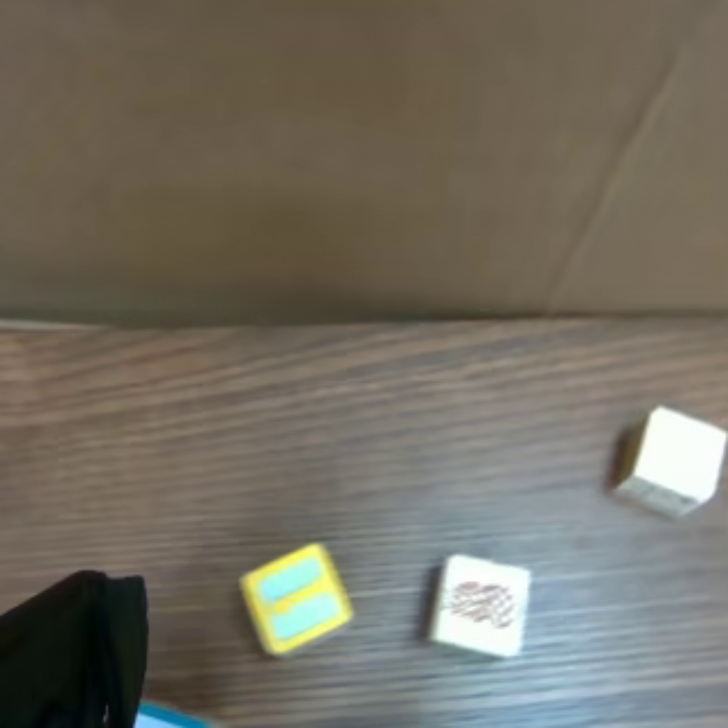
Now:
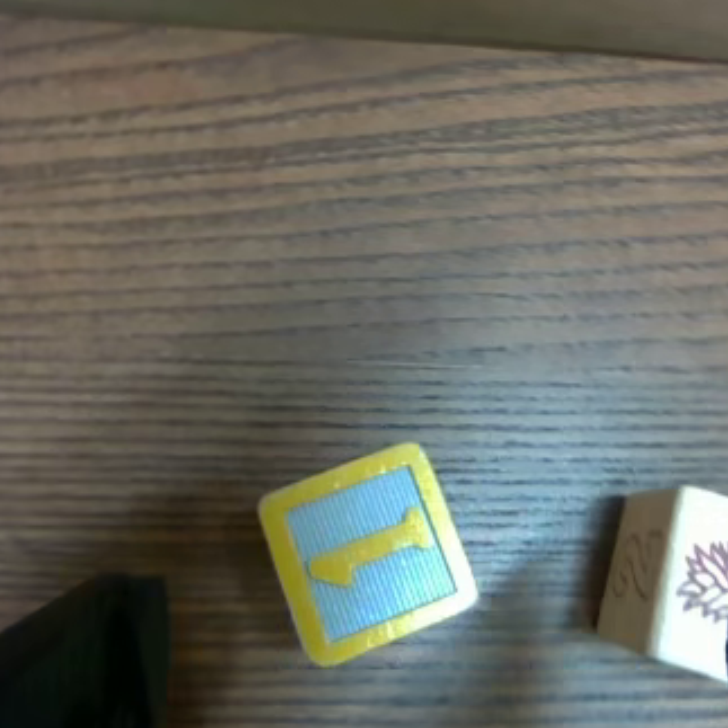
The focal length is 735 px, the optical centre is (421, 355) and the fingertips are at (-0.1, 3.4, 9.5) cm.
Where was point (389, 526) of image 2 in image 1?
[307, 584]
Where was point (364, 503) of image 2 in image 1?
[293, 574]
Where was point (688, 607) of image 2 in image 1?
[453, 613]
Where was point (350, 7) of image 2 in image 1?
[280, 313]
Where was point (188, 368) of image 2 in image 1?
[204, 516]
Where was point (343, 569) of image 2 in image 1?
[284, 606]
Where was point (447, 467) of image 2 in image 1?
[345, 559]
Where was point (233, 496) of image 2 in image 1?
[231, 584]
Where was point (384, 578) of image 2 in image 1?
[304, 609]
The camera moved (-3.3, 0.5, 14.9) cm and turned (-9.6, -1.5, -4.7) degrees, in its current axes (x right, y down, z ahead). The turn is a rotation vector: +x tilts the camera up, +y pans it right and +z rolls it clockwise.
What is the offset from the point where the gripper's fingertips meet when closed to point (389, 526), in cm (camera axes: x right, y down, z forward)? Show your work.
Match in image 1: (307, 584)
Lens distortion: small
Without the rotation = (307, 584) rotated by (9.6, 1.5, 4.7) degrees = (318, 445)
Parallax in y = 445 - 526 = -81 px
Pixels from centre = 445 - 355 = 90 px
Depth = (focal length * move down - pixels from centre * move ahead) / parallax = (735 * 0.5 - 90 * 14.9) / (-81) = (367.5 - 1341) / (-81) = -973.5 / (-81) = 12.0 cm
Right of the camera = (x - centre x) * depth / focal length = (389 - 421) * 12.0 / 735 = -0.5 cm
Down from the camera = (y - centre y) * depth / focal length = (526 - 355) * 12.0 / 735 = 2.8 cm
From the fingertips = (right, down, depth) - fingertips = (-0.5, 2.8, 12.0) - (-0.1, 3.4, 9.5) = (-0.4, -0.6, 2.5) cm
Would the fingertips close on that exact spot? no
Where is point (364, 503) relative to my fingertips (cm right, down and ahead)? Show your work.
Match in image 1: (293, 574)
Lens distortion: small
Without the rotation = (293, 574) rotated by (9.6, 1.5, 4.7) degrees = (305, 435)
Parallax in y = 435 - 503 = -68 px
Pixels from centre = 435 - 355 = 80 px
Depth = (focal length * move down - pixels from centre * move ahead) / parallax = (735 * 0.5 - 80 * 14.9) / (-68) = (367.5 - 1192) / (-68) = -824.5 / (-68) = 12.1 cm
Right of the camera = (x - centre x) * depth / focal length = (364 - 421) * 12.1 / 735 = -0.9 cm
Down from the camera = (y - centre y) * depth / focal length = (503 - 355) * 12.1 / 735 = 2.4 cm
From the fingertips = (right, down, depth) - fingertips = (-0.9, 2.4, 12.1) - (-0.1, 3.4, 9.5) = (-0.8, -1.0, 2.6) cm
Would the fingertips close on that exact spot? no
